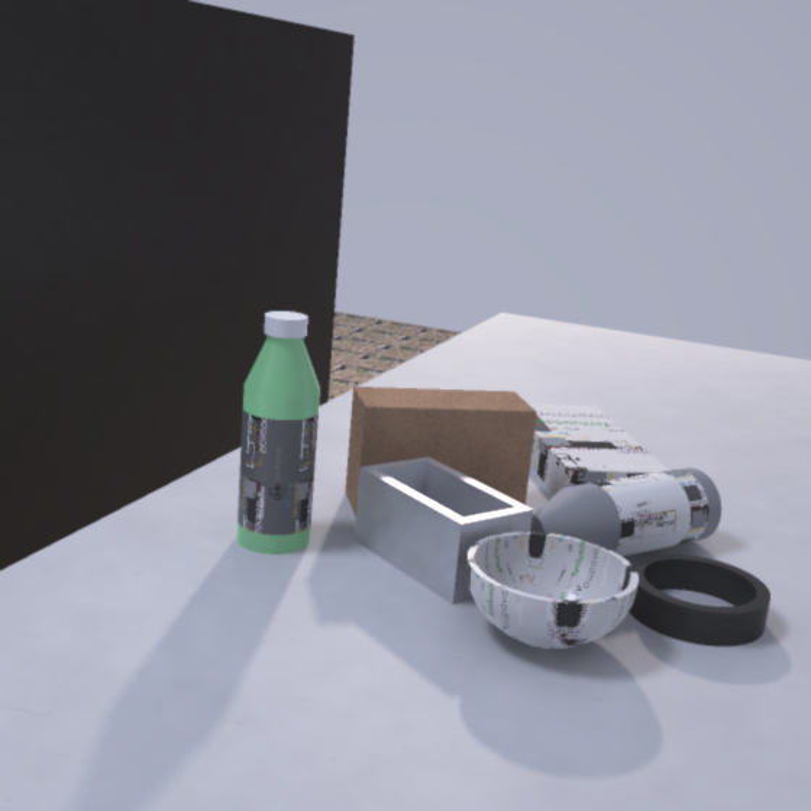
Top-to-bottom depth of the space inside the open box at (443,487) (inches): 2 in
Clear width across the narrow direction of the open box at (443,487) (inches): 2 in
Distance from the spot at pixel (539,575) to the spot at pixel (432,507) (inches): 3 in
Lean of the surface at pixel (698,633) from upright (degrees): 0 deg
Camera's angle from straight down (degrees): 74 deg
